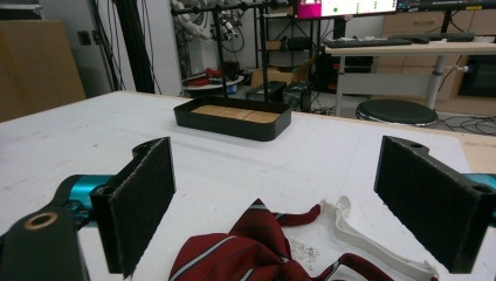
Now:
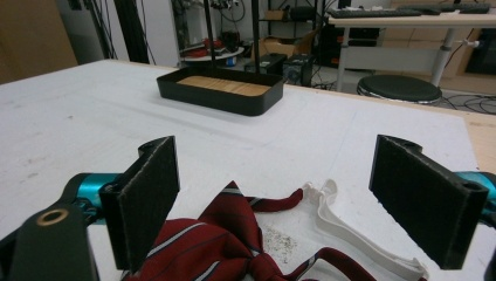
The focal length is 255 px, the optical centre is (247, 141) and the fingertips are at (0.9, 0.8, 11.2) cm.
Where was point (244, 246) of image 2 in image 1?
[275, 254]
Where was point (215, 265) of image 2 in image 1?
[250, 272]
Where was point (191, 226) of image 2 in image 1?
[224, 239]
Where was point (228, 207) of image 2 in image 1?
[256, 222]
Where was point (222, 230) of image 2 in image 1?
[253, 241]
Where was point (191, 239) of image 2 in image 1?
[225, 250]
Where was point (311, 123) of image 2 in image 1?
[320, 146]
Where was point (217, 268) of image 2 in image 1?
[252, 275]
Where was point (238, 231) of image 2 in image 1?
[267, 241]
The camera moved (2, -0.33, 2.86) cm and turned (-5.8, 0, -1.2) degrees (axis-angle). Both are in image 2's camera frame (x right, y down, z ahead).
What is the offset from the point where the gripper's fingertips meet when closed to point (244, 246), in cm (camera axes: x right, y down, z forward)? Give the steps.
Match in image 1: (275, 254)
Lens distortion: small
With the camera's turn undone = (275, 254) rotated by (5.8, 0, 1.2) degrees = (272, 225)
Disparity in x = 272 − 244 = 28 px
Pixels from centre = 272 − 247 = 25 px
Depth = (focal length × move right − pixels from centre × move ahead) / disparity = (255 × 2 − 25 × 2.86) / 28 = (510 − 71.5) / 28 = 438.5 / 28 = 15.7 cm
Right of the camera = (x − centre x) × depth / focal length = (244 − 247) × 15.7 / 255 = -0.2 cm
Down from the camera = (y − centre y) × depth / focal length = (246 − 141) × 15.7 / 255 = 6.5 cm
From the fingertips = (right, down, depth) − fingertips = (-0.2, 6.5, 15.7) − (0.9, 0.8, 11.2) = (-1.1, 5.7, 4.5) cm
Would the fingertips close on that exact spot? no
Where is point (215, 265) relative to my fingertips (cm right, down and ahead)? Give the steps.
Match in image 1: (250, 272)
Lens distortion: small
With the camera's turn undone = (250, 272) rotated by (5.8, 0, 1.2) degrees = (248, 241)
Disparity in x = 248 − 215 = 33 px
Pixels from centre = 248 − 247 = 1 px
Depth = (focal length × move right − pixels from centre × move ahead) / disparity = (255 × 2 − 1 × 2.86) / 33 = (510 − 2.86) / 33 = 507.14 / 33 = 15.4 cm
Right of the camera = (x − centre x) × depth / focal length = (215 − 247) × 15.4 / 255 = -1.9 cm
Down from the camera = (y − centre y) × depth / focal length = (265 − 141) × 15.4 / 255 = 7.5 cm
From the fingertips = (right, down, depth) − fingertips = (-1.9, 7.5, 15.4) − (0.9, 0.8, 11.2) = (-2.8, 6.7, 4.2) cm
Would the fingertips close on that exact spot? no
